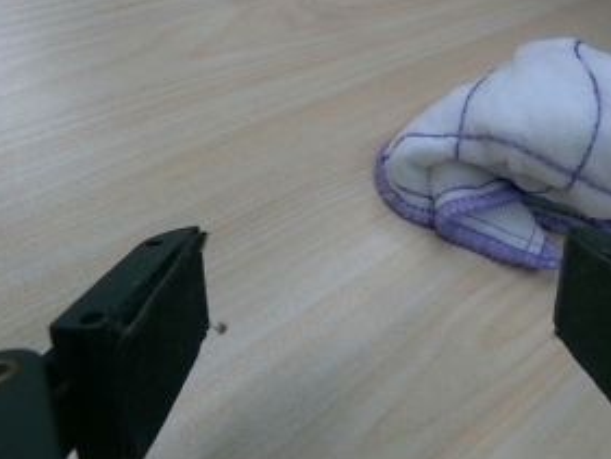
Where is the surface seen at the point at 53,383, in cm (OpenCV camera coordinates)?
(-3.4, 2.1, 6.8)

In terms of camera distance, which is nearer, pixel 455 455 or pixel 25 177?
pixel 455 455

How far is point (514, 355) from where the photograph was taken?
0.486ft

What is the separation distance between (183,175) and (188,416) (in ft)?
0.284

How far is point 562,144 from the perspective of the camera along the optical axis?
14.5cm

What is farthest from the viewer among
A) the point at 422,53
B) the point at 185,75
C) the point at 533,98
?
the point at 422,53

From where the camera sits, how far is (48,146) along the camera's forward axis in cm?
18.1

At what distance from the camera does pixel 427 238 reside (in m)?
0.173

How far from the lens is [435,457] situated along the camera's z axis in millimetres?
129

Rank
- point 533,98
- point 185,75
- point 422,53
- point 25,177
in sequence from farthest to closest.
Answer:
point 422,53, point 185,75, point 25,177, point 533,98

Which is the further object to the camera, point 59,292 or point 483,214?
point 483,214

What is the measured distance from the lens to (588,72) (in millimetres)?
150

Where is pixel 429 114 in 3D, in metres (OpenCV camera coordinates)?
(0.046, -0.043, 0.172)

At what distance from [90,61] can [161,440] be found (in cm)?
16.3

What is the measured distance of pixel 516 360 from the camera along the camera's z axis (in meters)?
0.147

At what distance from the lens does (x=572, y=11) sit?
11.41 inches

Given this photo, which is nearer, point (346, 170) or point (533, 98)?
point (533, 98)

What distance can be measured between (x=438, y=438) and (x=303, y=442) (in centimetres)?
3.8

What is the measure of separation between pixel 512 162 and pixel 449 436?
89mm

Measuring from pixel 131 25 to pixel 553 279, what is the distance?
21.9cm

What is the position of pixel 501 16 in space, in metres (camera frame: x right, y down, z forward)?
(0.120, -0.131, 0.275)

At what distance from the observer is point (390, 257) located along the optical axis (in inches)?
6.53

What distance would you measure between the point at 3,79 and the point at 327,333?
167mm
